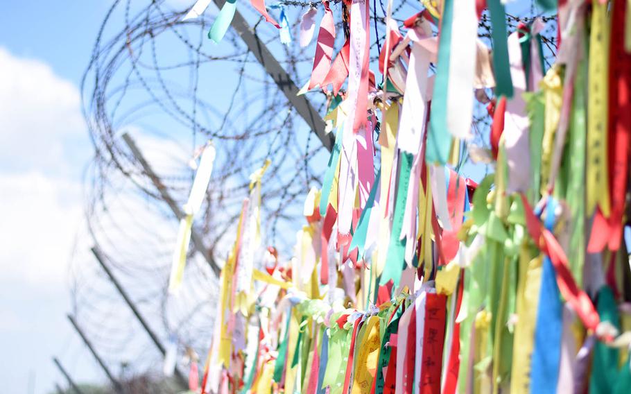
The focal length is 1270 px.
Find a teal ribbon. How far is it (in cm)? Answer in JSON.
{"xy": [397, 224], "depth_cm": 239.5}
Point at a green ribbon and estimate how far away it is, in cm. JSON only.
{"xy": [578, 175], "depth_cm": 187.7}
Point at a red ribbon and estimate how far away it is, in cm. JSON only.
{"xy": [561, 270], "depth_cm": 188.1}
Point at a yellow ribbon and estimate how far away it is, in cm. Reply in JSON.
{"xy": [550, 120], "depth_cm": 195.6}
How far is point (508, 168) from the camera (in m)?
2.02
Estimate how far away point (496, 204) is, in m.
2.05
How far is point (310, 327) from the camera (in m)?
3.51
